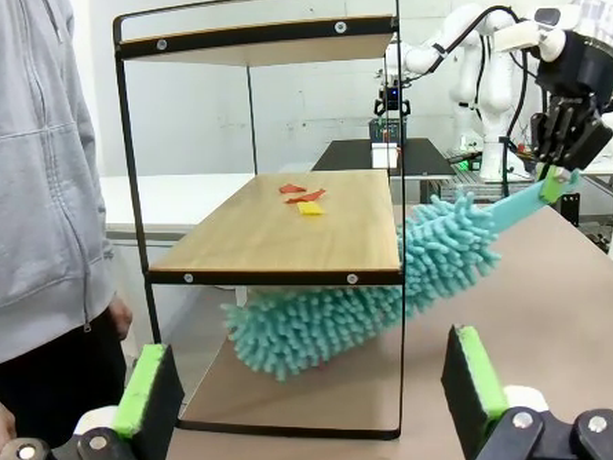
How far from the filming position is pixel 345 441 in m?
0.405

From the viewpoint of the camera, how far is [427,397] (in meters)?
0.457

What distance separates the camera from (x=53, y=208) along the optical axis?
0.543 meters

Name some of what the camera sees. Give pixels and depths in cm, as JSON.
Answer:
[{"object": "shelf", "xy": [291, 234], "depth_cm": 44.3}]

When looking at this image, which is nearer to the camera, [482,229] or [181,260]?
[181,260]

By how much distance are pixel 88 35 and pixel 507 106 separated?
5.599ft

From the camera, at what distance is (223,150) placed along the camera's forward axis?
3.713 meters

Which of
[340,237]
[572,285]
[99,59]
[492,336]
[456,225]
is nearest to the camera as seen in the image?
[340,237]

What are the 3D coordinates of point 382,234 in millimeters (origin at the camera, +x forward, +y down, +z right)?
(429, 4, 66)

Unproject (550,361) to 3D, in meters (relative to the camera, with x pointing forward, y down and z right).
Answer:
(0.491, 0.146, 0.267)

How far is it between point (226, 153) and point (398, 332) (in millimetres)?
3324

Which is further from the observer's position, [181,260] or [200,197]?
[200,197]

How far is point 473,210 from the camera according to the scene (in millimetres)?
488

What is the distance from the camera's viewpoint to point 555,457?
8.4 cm

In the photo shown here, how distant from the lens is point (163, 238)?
3.936 feet

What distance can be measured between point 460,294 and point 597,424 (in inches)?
23.73

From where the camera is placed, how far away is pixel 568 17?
1.528ft

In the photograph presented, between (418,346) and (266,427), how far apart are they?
21.2cm
